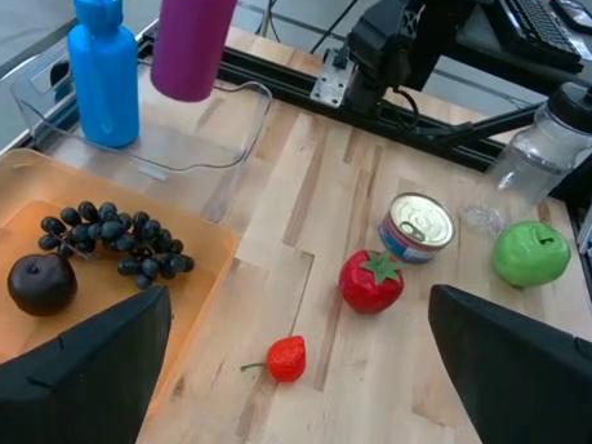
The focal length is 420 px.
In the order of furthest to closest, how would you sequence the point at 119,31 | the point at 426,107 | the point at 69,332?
the point at 426,107 → the point at 119,31 → the point at 69,332

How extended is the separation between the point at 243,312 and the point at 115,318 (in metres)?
0.36

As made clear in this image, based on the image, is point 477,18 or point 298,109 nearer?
point 298,109

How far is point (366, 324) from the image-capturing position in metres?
0.46

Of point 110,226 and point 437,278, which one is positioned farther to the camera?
point 437,278

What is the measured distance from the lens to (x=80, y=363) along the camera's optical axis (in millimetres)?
62

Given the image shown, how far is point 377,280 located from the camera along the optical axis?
16.75 inches

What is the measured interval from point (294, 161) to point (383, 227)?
159 millimetres

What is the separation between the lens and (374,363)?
0.43 metres

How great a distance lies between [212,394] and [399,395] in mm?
184

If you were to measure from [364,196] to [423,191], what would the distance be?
3.97 inches

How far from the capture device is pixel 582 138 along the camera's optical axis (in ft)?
1.54

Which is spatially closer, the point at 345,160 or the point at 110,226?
the point at 110,226

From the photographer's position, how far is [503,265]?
0.53 metres

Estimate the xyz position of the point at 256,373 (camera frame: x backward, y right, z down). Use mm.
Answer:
(-393, -38, 144)

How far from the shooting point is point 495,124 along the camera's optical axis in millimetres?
638

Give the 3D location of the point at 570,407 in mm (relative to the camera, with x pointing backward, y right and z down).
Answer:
(-67, 43, 29)

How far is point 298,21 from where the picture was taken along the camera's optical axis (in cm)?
277.4

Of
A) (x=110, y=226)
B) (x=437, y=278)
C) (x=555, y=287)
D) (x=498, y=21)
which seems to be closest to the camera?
(x=110, y=226)

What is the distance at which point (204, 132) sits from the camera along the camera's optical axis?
59.5 centimetres

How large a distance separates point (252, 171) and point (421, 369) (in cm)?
31.9

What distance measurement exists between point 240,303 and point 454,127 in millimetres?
455

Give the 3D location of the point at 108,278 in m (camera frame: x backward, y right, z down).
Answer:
(-0.413, -0.192, 0.057)
